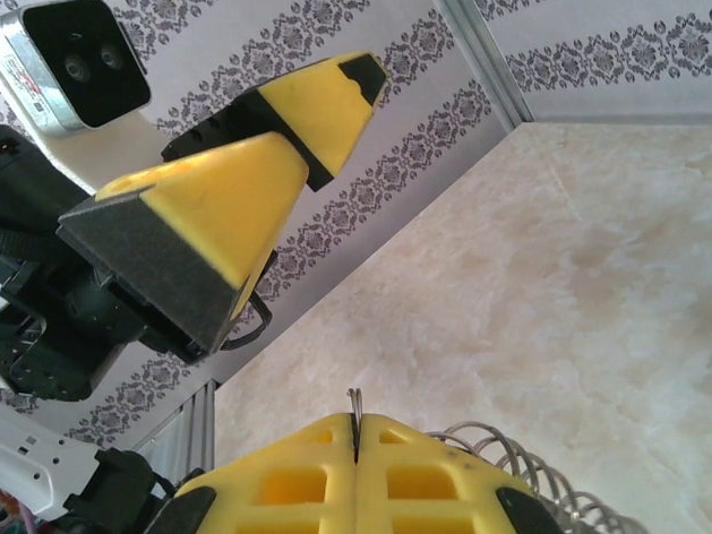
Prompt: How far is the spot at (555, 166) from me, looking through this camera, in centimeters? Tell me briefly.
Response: The estimated depth of the spot at (555, 166) from the camera is 60.1cm.

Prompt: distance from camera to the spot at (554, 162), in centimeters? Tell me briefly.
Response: From where the picture was taken, the spot at (554, 162) is about 61.2cm away.

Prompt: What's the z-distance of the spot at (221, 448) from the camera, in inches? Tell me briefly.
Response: The range from the camera to the spot at (221, 448) is 24.2in.

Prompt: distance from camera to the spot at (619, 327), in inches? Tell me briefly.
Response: From the lens, the spot at (619, 327) is about 14.4in away.

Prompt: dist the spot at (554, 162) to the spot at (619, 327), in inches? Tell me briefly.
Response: Straight-line distance, the spot at (554, 162) to the spot at (619, 327): 12.5in.

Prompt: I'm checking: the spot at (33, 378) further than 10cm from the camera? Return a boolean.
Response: true

